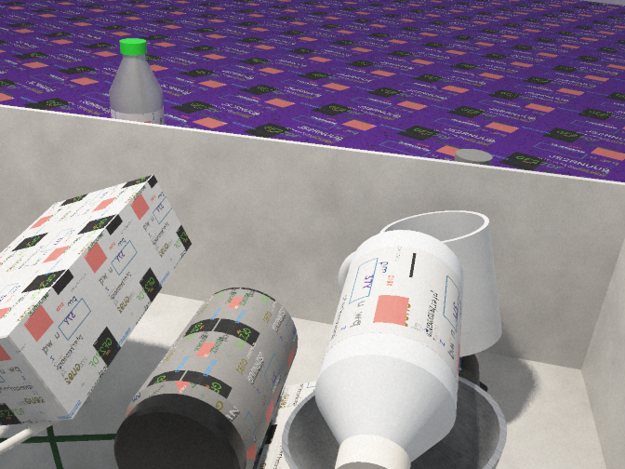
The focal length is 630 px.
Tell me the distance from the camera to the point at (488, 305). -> 0.44 metres
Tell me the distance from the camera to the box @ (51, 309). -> 0.33 metres
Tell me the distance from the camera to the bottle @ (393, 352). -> 0.27 metres
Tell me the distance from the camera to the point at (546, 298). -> 0.52 metres
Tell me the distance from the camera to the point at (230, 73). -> 1.39 metres
